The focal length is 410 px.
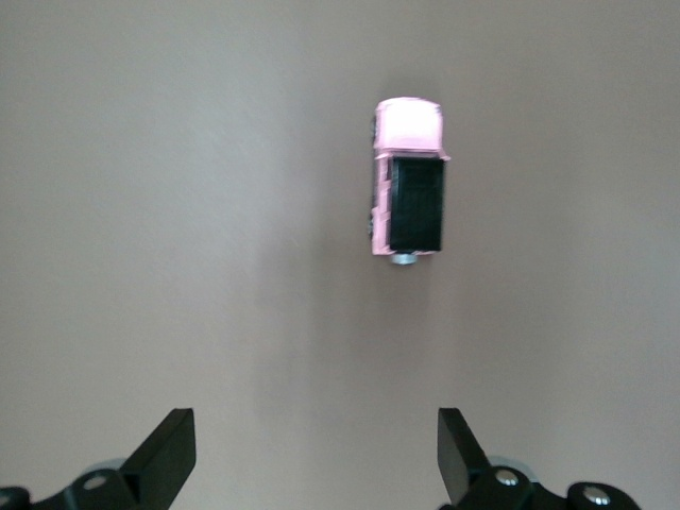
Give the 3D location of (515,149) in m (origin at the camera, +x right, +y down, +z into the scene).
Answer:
(0.150, -0.096, 0.357)

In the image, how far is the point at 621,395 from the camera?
0.40 meters

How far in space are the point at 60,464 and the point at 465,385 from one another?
363mm

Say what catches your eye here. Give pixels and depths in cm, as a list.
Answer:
- pink jeep toy (408, 189): 30.5 cm

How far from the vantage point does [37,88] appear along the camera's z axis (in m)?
0.31

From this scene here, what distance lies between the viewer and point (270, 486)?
0.37 metres

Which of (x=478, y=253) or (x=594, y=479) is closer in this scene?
(x=478, y=253)

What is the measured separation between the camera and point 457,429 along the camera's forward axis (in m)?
0.13

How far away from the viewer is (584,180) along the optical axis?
367 mm

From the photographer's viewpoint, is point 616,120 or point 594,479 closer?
point 616,120

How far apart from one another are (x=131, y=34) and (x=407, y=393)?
0.37m

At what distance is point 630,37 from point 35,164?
0.50 metres

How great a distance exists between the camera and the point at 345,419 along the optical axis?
1.222ft

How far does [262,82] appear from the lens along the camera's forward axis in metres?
0.33

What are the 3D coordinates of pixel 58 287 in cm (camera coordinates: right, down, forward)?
(-23.1, 2.3, 33.1)

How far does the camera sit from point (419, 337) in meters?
0.37

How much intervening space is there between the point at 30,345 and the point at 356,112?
330 millimetres
